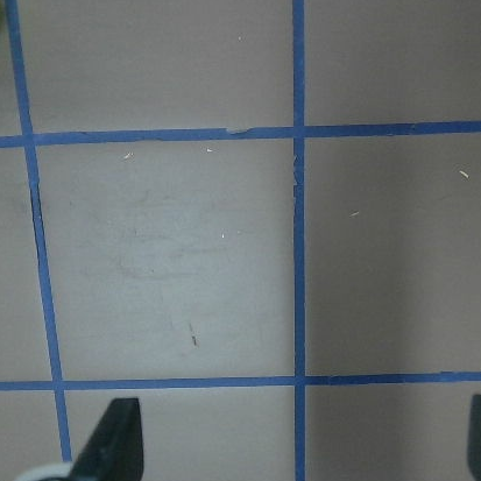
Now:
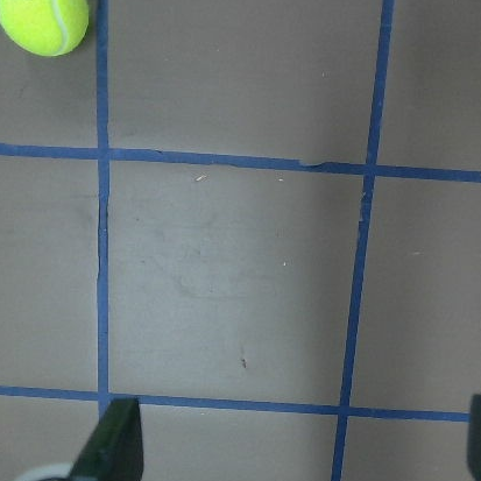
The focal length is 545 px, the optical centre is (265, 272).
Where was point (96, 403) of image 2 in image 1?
[52, 392]
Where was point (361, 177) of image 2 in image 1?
[290, 140]
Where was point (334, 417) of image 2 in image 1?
[291, 388]
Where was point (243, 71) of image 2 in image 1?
[159, 42]
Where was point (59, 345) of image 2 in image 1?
[9, 337]
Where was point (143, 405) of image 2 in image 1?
[99, 391]
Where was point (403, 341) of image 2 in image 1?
[353, 305]
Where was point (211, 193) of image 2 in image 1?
[141, 171]
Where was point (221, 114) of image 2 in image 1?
[141, 89]
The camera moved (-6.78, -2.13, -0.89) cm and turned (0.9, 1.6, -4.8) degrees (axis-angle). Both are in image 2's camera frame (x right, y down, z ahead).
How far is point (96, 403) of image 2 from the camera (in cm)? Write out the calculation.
Match in image 1: (52, 392)
Lens distortion: small
With the camera's turn undone = (52, 392) rotated by (-0.9, -1.6, 4.8) degrees = (24, 383)
Shift in x = 24 - 96 = -72 px
Pixels from centre = 24 - 265 = -241 px
Depth = (focal length · move right - pixels from centre · move ahead) / shift = (545 · (-6.78) - (-241) · (-0.89)) / (-72) = (-3695.1 - 214.49) / (-72) = -3909.59 / (-72) = 54.3 cm
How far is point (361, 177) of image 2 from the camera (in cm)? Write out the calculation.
Match in image 1: (290, 140)
Lens distortion: small
With the camera's turn undone = (290, 140) rotated by (-0.9, -1.6, 4.8) degrees = (285, 151)
Shift in x = 285 - 361 = -76 px
Pixels from centre = 285 - 265 = 20 px
Depth = (focal length · move right - pixels from centre · move ahead) / shift = (545 · (-6.78) - 20 · (-0.89)) / (-76) = (-3695.1 - (-17.8)) / (-76) = -3677.3 / (-76) = 48.4 cm
